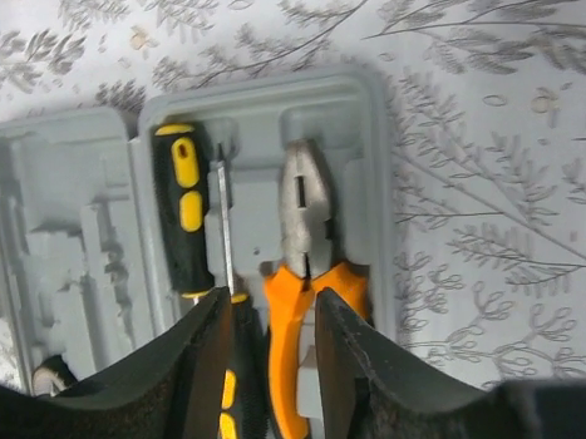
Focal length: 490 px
[INFO] farther from lens, the point at <303, 0> or the point at <528, 87>: the point at <303, 0>
[INFO] the point at <536, 13> depth from viewpoint: 185 mm
[INFO] deeper of the point at <191, 84> and the point at <19, 144>: the point at <19, 144>
[INFO] the point at <211, 138> z distance from camera: 230 mm
[INFO] depth to the point at <175, 10>: 247 mm
[INFO] est. distance the point at <191, 84> to the point at <536, 13>: 155 mm
